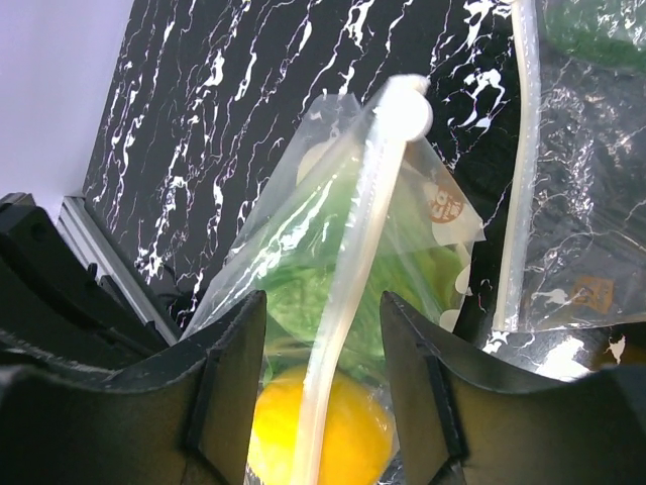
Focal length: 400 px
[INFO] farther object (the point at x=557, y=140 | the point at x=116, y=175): the point at x=116, y=175
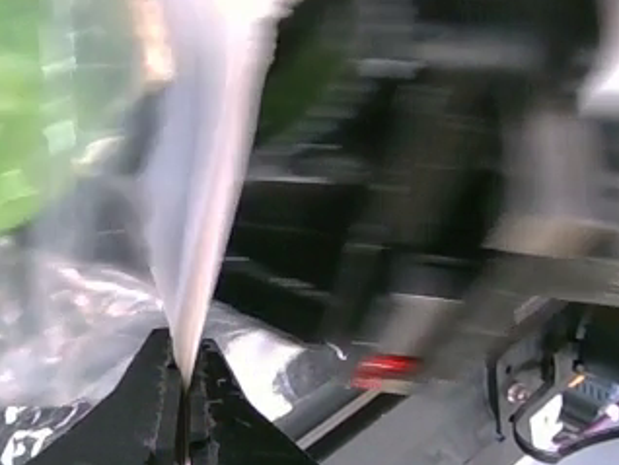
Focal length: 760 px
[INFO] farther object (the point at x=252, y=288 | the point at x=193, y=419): the point at x=252, y=288
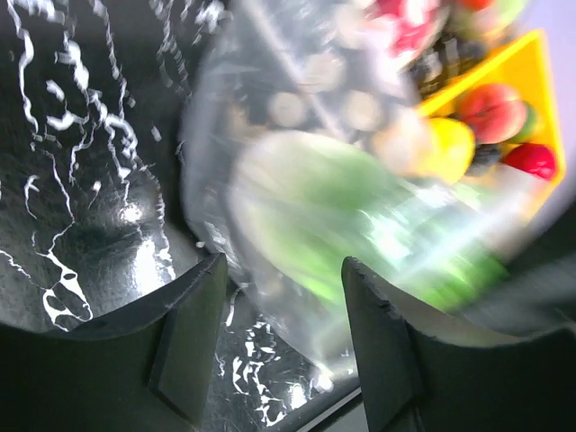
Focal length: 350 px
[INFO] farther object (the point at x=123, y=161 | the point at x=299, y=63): the point at x=299, y=63
